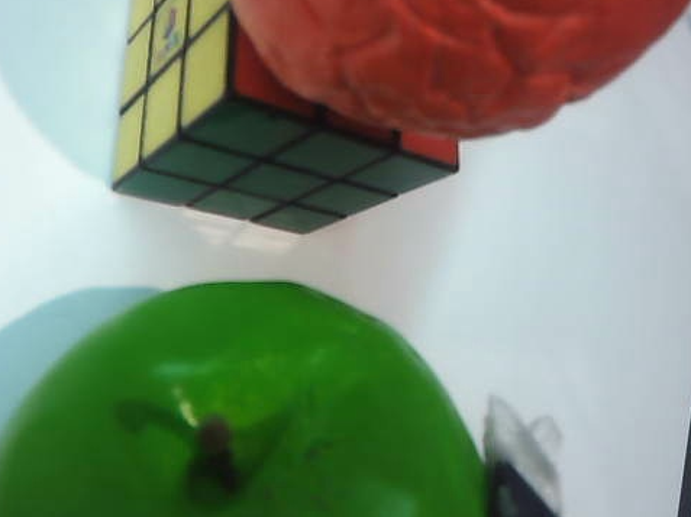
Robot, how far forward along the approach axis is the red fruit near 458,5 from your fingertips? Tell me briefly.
I'd say 11 millimeters.

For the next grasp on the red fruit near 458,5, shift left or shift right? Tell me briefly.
Right, no doubt.

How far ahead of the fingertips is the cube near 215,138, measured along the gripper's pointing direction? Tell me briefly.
51 millimeters ahead.

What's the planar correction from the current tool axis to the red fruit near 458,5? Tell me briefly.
Move the gripper 27 millimeters right and 65 millimeters up.

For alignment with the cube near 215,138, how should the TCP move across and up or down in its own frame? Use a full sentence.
It's 7 millimeters left and 33 millimeters up in the gripper's frame.

